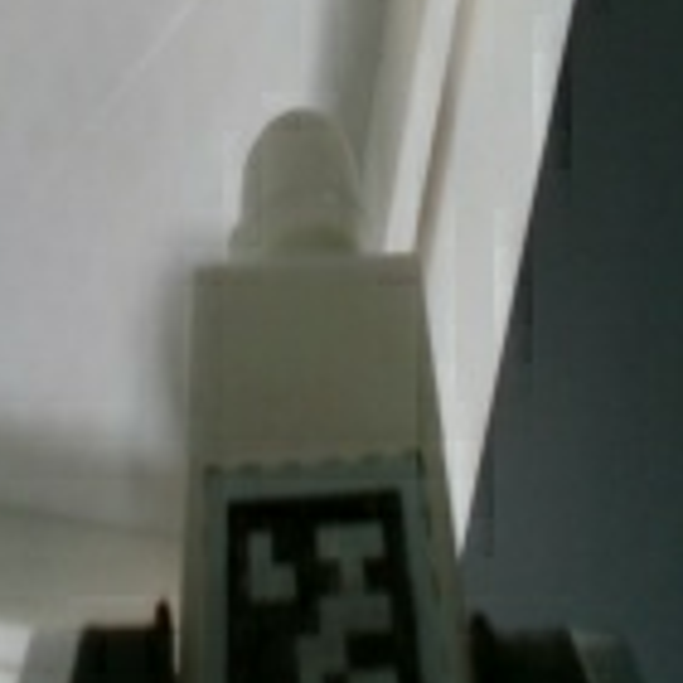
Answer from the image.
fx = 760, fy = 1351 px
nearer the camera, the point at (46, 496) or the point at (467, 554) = The point at (46, 496).
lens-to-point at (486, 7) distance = 15.9 centimeters.
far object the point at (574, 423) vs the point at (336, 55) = The point at (574, 423).
